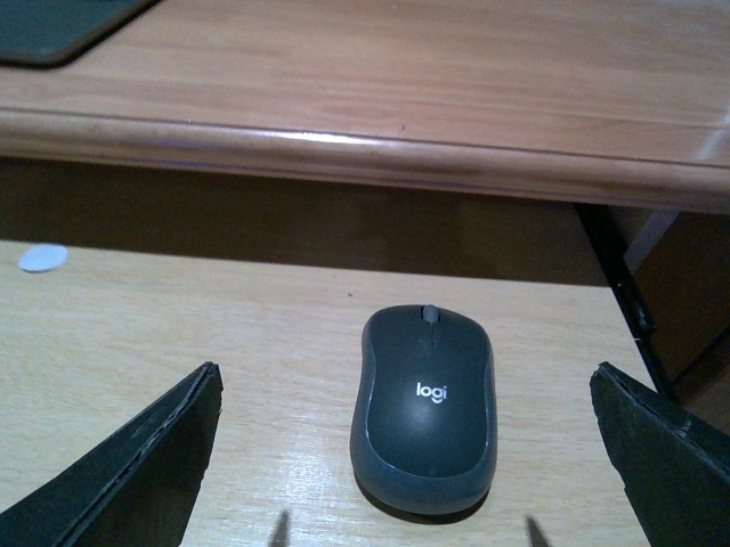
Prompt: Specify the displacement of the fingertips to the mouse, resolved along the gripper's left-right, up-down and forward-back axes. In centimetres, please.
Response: 1.4cm right, then 5.5cm down, then 4.3cm forward

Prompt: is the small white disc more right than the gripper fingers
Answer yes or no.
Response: no

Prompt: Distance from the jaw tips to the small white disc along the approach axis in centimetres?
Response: about 14.4cm

